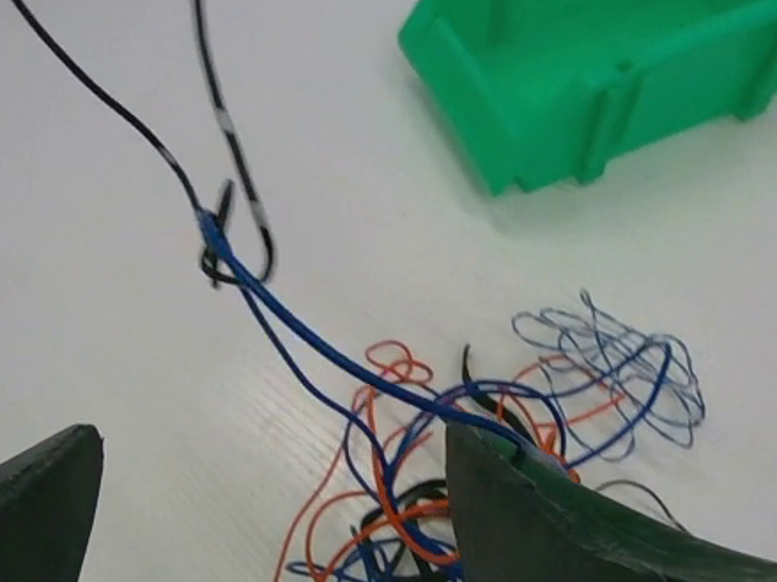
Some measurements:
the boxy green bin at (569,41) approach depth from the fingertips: 30.2 centimetres.
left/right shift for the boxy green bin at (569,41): Right by 16.1 centimetres.
